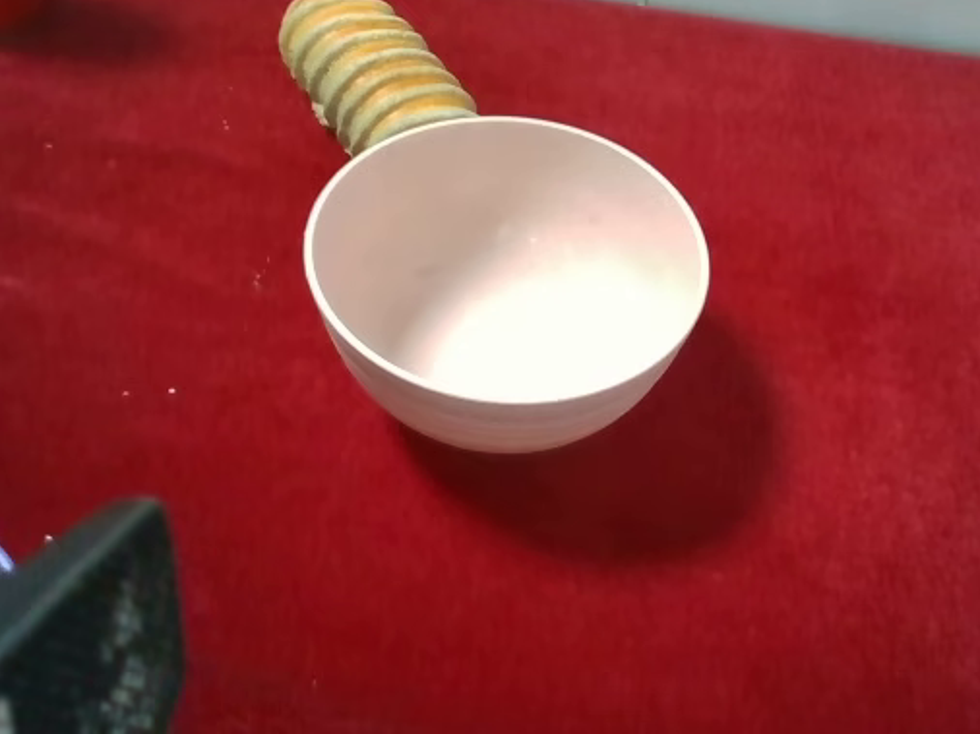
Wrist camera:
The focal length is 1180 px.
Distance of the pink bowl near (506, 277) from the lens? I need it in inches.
19.6 in

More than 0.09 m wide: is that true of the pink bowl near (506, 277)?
yes

